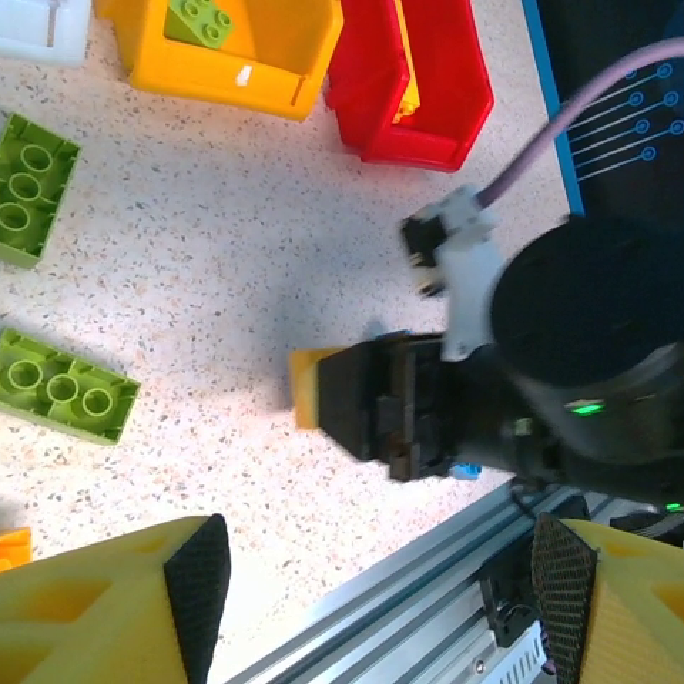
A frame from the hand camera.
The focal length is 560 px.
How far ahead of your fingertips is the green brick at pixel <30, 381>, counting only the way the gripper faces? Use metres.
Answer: 0.139 m
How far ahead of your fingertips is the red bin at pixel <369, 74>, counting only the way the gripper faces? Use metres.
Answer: 0.375 m
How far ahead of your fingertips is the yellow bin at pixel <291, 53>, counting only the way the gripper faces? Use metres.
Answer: 0.339 m
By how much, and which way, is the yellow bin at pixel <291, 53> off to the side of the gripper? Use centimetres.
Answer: Left 6.2 cm
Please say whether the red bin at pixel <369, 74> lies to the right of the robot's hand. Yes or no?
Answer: No
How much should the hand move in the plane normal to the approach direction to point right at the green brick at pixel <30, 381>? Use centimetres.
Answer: Left 15.7 cm; down 5.4 cm
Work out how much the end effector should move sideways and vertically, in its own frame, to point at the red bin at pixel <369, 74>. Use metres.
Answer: Left 0.012 m; up 0.063 m
